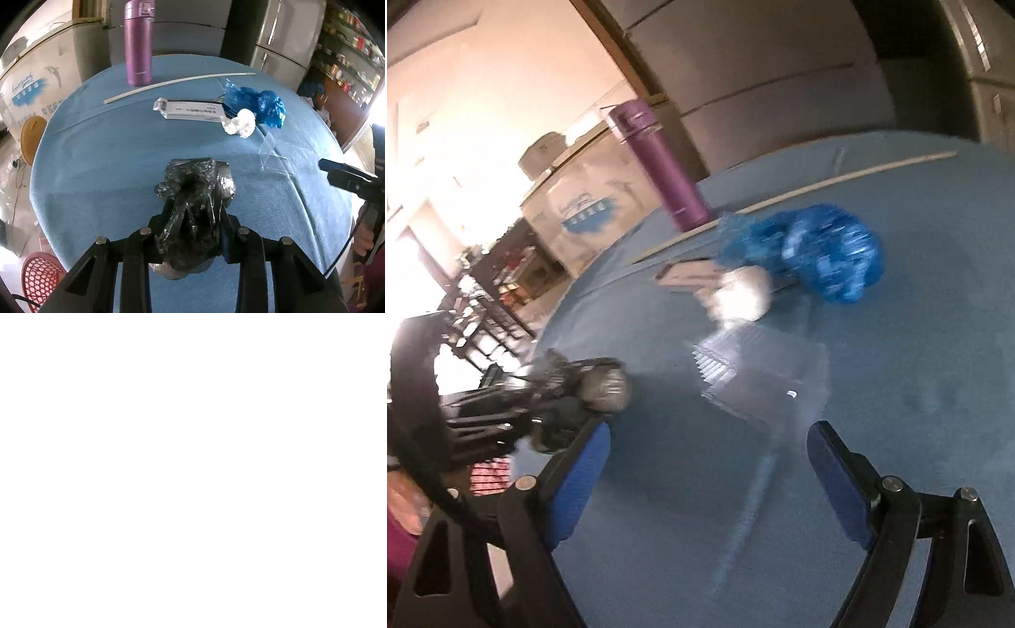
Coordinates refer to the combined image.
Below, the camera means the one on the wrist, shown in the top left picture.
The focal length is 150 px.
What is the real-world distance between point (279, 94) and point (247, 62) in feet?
1.756

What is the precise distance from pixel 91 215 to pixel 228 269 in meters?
0.158

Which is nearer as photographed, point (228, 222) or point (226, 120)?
point (228, 222)

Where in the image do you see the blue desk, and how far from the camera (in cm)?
(96, 157), 17.4 cm

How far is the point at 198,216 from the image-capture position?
3.72 inches

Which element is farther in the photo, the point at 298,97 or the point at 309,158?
the point at 298,97

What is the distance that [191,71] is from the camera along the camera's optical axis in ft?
1.261

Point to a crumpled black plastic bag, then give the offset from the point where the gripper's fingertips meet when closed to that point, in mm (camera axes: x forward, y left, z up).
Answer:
[193, 193], offset (-28, 0, 15)

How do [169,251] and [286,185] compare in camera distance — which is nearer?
[169,251]

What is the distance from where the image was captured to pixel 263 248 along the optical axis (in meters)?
0.060

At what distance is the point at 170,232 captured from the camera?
0.262 feet

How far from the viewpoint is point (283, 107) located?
8.89 inches

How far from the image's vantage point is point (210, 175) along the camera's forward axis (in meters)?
0.113

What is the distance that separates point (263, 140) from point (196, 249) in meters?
0.220

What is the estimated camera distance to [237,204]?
0.164 metres

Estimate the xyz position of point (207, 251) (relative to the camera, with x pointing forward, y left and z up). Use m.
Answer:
(0.084, -0.009, -0.056)

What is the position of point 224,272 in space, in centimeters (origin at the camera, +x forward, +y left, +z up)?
(11.8, -3.2, -10.8)

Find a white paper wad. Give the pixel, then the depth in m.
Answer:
(241, 123), 0.214 m

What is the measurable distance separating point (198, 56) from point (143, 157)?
58.8 cm

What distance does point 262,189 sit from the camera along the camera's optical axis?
0.180 metres
